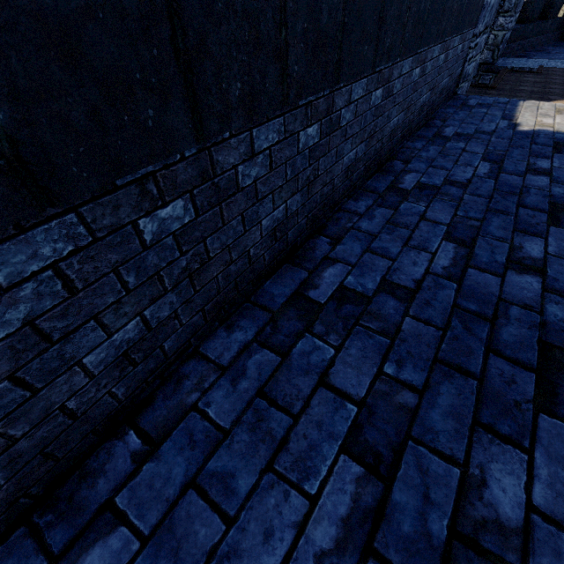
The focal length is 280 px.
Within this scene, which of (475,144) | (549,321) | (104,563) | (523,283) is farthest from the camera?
(475,144)

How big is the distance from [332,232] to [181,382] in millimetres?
1913

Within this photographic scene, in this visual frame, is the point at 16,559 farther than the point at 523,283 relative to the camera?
No

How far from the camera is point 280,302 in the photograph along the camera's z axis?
2.16 metres

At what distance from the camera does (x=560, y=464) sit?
137 cm

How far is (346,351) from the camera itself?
185 cm

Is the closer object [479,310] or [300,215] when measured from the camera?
[479,310]

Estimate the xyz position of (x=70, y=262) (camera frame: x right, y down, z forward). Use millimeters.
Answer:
(-799, -75, 1063)

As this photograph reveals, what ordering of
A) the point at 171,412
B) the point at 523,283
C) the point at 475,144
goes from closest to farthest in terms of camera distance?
the point at 171,412 → the point at 523,283 → the point at 475,144

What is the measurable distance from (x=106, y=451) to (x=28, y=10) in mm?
1780

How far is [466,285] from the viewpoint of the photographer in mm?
2221

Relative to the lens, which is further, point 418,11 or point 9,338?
point 418,11

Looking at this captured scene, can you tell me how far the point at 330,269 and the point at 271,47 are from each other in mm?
1537

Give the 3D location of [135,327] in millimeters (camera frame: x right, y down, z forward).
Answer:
(-749, 232, 1439)

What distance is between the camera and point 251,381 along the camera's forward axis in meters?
1.71

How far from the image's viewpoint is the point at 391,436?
149 centimetres

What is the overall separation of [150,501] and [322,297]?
1561 millimetres

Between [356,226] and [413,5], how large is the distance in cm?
218

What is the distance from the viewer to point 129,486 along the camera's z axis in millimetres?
1352

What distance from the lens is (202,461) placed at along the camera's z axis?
143cm

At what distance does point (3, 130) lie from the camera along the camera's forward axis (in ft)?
2.59

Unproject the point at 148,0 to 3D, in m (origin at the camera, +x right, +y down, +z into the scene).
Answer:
(-0.45, -0.95, 0.95)

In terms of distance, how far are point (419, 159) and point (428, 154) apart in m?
0.22
